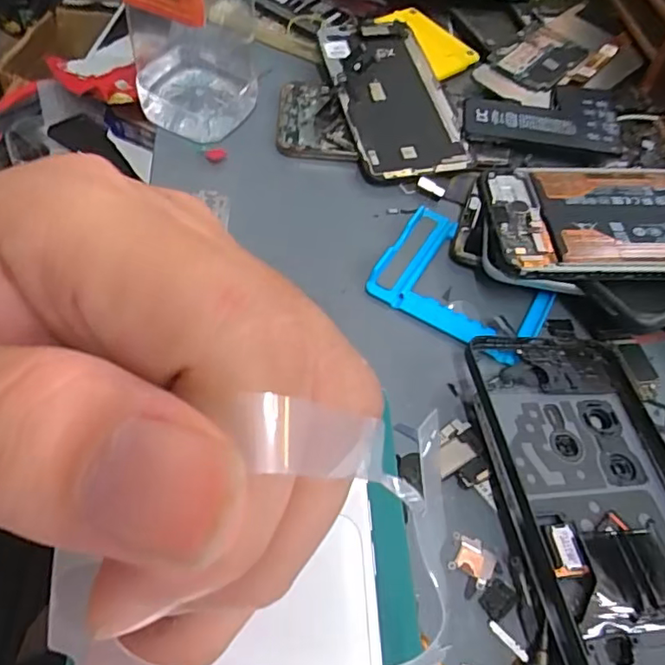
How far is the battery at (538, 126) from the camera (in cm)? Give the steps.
Opposite edges: (464, 109), (619, 125)
Actual size ≈ 9.6 cm
Size in pixels = √((619 − 464)² + (125 − 109)²) = 156 px
Focal length ≈ 570 px
Depth = focal length × actual size ÷ size in pixels = 570 × 9.6 ÷ 156 = 35.1 cm
